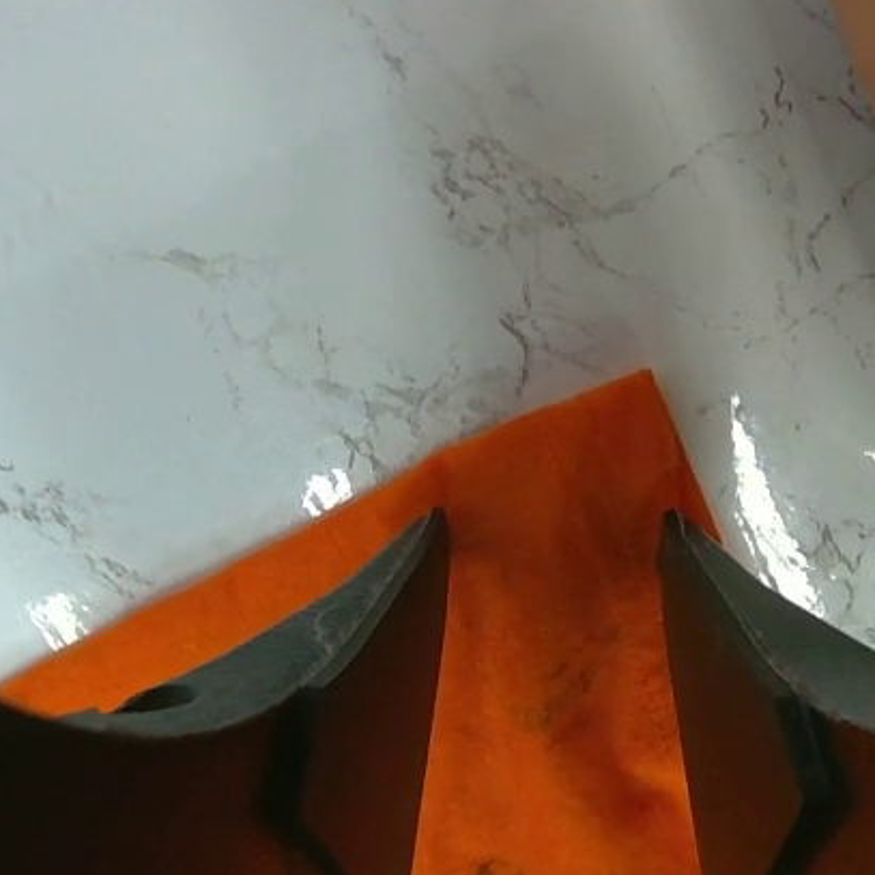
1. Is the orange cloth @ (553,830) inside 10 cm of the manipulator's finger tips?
yes
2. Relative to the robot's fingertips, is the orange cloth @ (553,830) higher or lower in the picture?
lower
